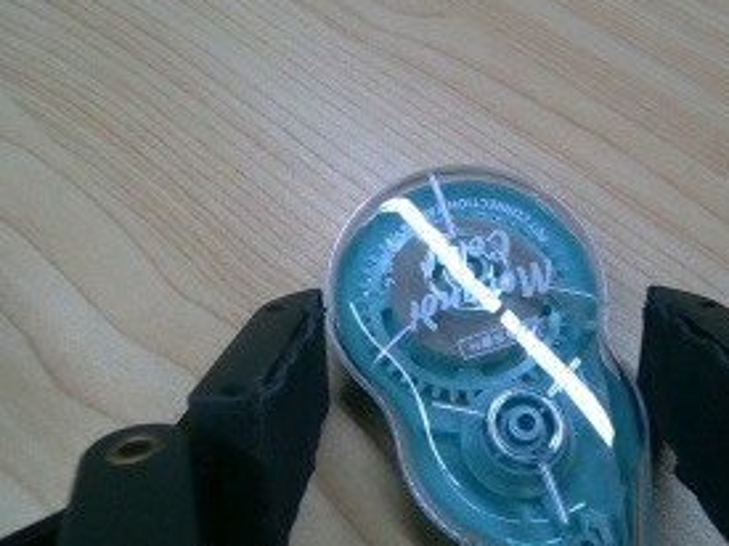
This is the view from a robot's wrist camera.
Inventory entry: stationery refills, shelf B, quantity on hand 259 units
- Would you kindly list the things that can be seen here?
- Correction tape dispenser, black gripper fingers, wood-grain surface
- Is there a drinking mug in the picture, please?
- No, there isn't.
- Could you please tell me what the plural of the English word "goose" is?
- The plural of "goose" is "geese".
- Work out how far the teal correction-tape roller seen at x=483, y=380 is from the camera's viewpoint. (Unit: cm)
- 9.3 centimetres
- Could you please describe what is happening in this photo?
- A teal correction tape dispenser with a clear cover lies on a light wood-grain surface, with its printed text appearing upside down. Dark gripper fingers are positioned on either side of it, and a bright streak of light reflects off its shiny cover.
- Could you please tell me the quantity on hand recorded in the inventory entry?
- The recorded quantity on hand is 259 units.
